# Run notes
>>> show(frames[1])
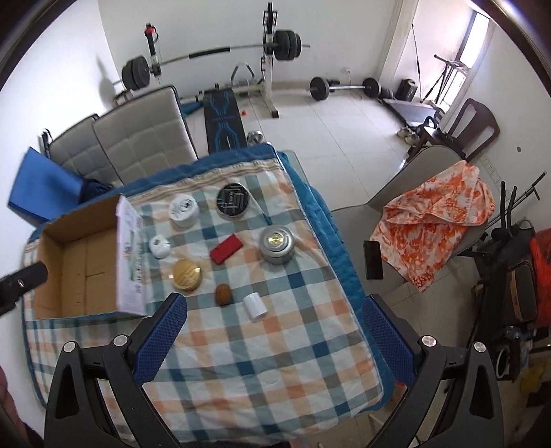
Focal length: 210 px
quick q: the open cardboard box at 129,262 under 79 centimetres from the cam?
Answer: Yes.
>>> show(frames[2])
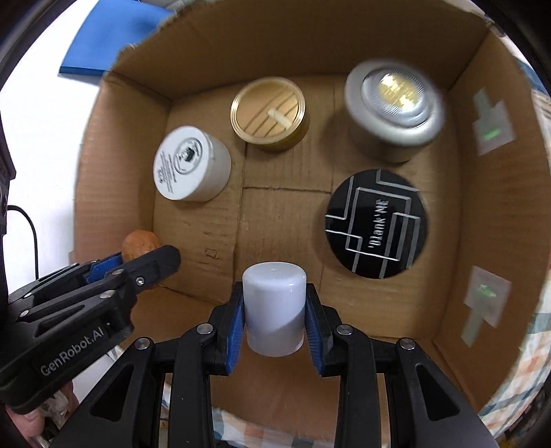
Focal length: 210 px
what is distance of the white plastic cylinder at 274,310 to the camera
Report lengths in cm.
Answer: About 9.0 centimetres.
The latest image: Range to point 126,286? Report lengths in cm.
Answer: About 7.7 centimetres.
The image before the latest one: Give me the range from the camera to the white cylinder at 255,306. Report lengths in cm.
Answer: About 36.0 centimetres.
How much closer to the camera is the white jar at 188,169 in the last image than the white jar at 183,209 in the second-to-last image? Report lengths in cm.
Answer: 27.0 centimetres.
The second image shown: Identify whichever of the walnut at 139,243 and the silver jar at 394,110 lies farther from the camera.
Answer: The walnut.
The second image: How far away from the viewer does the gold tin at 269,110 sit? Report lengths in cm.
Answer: About 14.1 centimetres.
